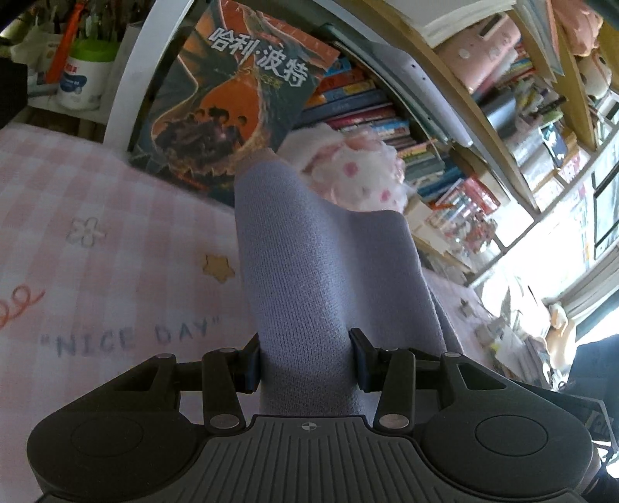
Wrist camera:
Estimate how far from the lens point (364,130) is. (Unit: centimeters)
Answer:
roughly 36 centimeters
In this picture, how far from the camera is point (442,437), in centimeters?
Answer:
roughly 5 centimeters
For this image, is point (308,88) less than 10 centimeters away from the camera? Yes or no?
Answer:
no
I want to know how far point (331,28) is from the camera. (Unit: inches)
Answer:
roughly 12 inches
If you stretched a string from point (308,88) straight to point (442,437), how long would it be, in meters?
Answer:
roughly 0.33 meters
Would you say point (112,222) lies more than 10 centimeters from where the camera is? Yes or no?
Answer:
yes
